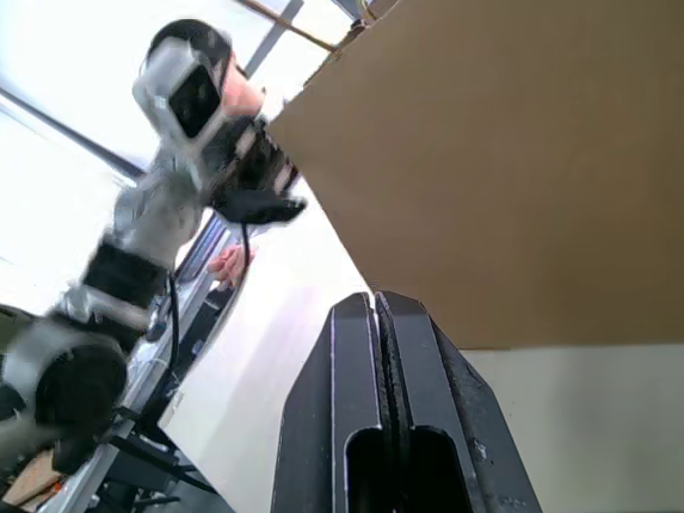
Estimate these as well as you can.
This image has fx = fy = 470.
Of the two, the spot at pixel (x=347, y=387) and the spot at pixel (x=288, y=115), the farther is the spot at pixel (x=288, y=115).
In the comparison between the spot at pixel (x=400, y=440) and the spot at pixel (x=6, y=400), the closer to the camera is the spot at pixel (x=400, y=440).
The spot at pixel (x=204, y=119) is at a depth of 29 centimeters.
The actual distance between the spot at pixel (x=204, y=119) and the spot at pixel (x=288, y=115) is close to 12 centimeters.
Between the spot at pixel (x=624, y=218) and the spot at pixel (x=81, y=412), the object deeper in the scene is the spot at pixel (x=81, y=412).
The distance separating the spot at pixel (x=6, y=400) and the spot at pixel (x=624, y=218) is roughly 37 centimeters.
